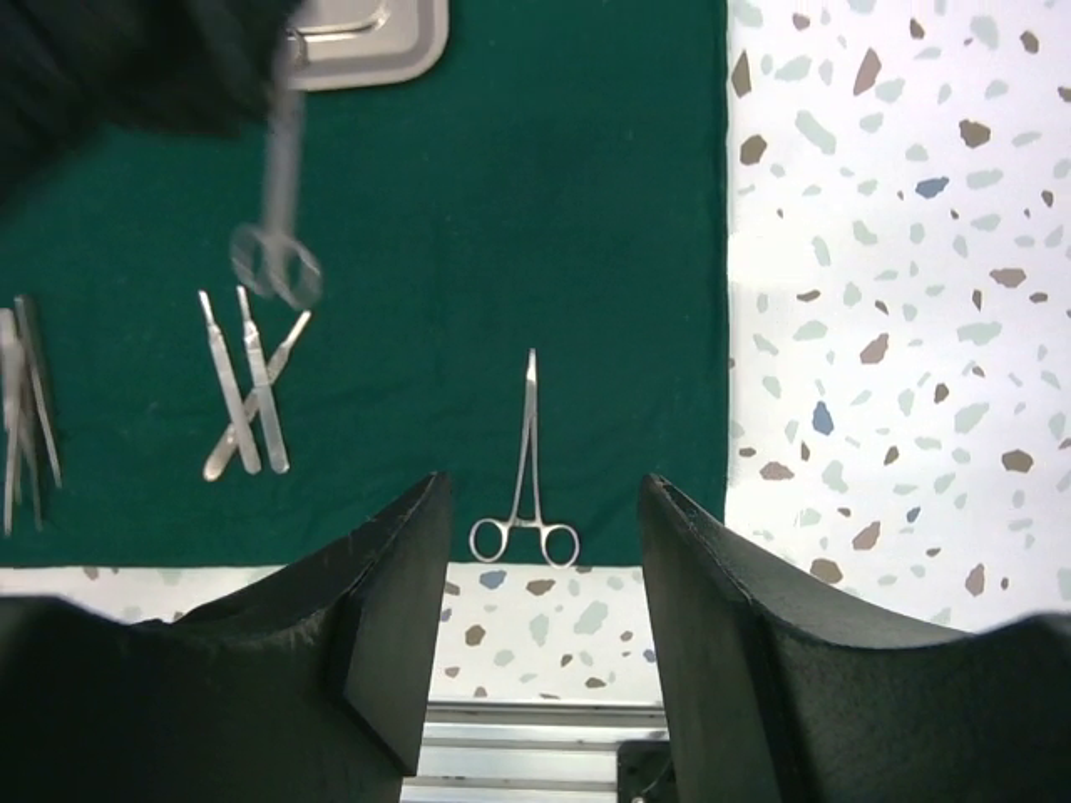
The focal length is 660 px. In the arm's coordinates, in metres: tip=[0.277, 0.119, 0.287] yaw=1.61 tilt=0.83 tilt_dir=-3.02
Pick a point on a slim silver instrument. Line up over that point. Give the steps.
Slim silver instrument: pixel (246, 447)
Going straight down, the gripper lands at: (582, 419)
Gap right in the picture ≈ -0.224 m
Gap up in the picture ≈ -0.021 m
Picture right, in the arm's axes = (cos(yaw), sin(yaw)) = (cos(1.61), sin(1.61)) = (-0.039, 0.999)
Picture up, in the arm's axes = (-sin(yaw), cos(yaw)) = (-0.999, -0.039)
Move = gap right × picture right + gap up × picture up = -0.224 × (-0.039, 0.999) + (-0.021) × (-0.999, -0.039) = (0.030, -0.223) m
Goal = tip + move = (0.277, 0.119) + (0.030, -0.223) = (0.307, -0.104) m
Distance to move = √(0.030² + (-0.223)²) = 0.225 m
Lined up to begin with (within 0.02 m)? 0.225 ≥ 0.02, so no
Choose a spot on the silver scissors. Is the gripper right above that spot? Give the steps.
Silver scissors: pixel (270, 238)
Going straight down, the gripper lands at: (582, 419)
Gap right in the picture ≈ -0.203 m
Gap up in the picture ≈ 0.116 m
Picture right, in the arm's axes = (cos(yaw), sin(yaw)) = (cos(1.61), sin(1.61)) = (-0.039, 0.999)
Picture up, in the arm's axes = (-sin(yaw), cos(yaw)) = (-0.999, -0.039)
Move = gap right × picture right + gap up × picture up = -0.203 × (-0.039, 0.999) + 0.116 × (-0.999, -0.039) = (-0.108, -0.207) m
Goal = tip + move = (0.277, 0.119) + (-0.108, -0.207) = (0.169, -0.088) m
Distance to move = √((-0.108)² + (-0.207)²) = 0.233 m
Lined up (within 0.02 m)? 0.233 ≥ 0.02, so no
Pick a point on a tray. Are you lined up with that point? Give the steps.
Tray: pixel (365, 42)
Going straight down, the gripper lands at: (582, 419)
Gap right in the picture ≈ -0.136 m
Gap up in the picture ≈ 0.235 m
Picture right, in the arm's axes = (cos(yaw), sin(yaw)) = (cos(1.61), sin(1.61)) = (-0.039, 0.999)
Picture up, in the arm's axes = (-sin(yaw), cos(yaw)) = (-0.999, -0.039)
Move = gap right × picture right + gap up × picture up = -0.136 × (-0.039, 0.999) + 0.235 × (-0.999, -0.039) = (-0.229, -0.145) m
Goal = tip + move = (0.277, 0.119) + (-0.229, -0.145) = (0.048, -0.026) m
Distance to move = √((-0.229)² + (-0.145)²) = 0.271 m
Lined up (within 0.02 m)? 0.271 ≥ 0.02, so no
